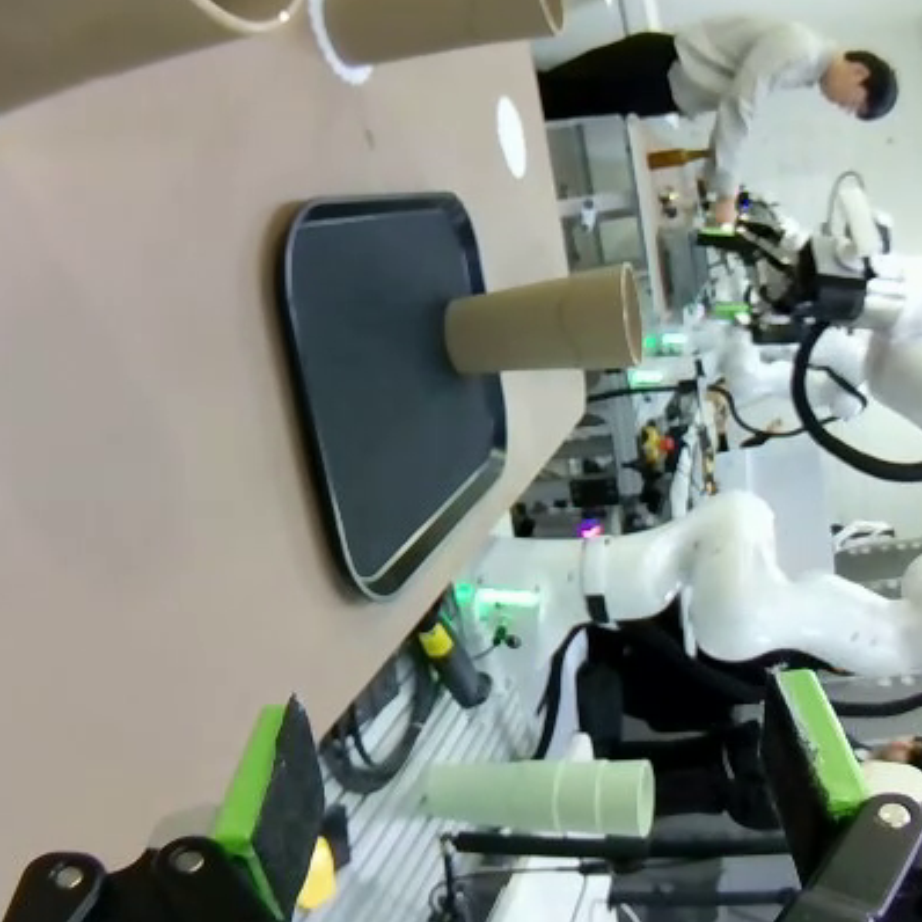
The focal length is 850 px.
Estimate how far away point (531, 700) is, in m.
1.235
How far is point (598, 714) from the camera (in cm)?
250.7
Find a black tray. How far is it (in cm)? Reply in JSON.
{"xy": [404, 434], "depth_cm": 61.7}
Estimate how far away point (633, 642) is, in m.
2.819
